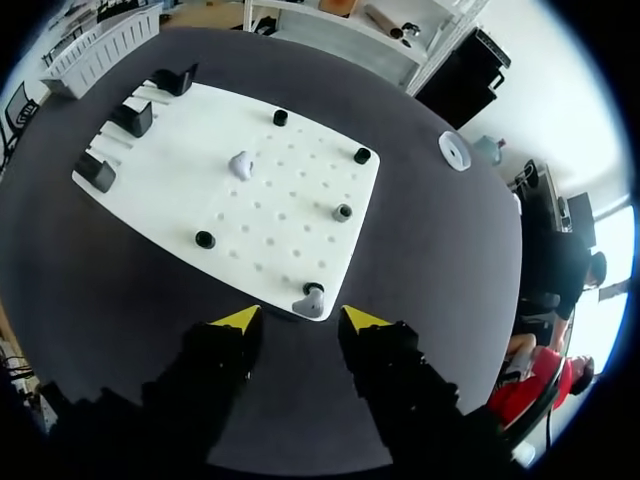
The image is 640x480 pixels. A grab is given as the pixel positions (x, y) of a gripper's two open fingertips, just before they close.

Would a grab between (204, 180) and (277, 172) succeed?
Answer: Yes

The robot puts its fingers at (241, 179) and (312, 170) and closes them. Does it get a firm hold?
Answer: No

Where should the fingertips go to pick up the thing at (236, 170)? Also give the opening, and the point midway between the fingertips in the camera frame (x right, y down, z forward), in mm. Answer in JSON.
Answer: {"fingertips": [[217, 181], [264, 180]], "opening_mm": 35, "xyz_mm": [-48, -38, 144]}

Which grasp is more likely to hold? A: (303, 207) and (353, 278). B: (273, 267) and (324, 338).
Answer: B

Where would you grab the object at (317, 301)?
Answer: [[282, 270], [318, 333]]

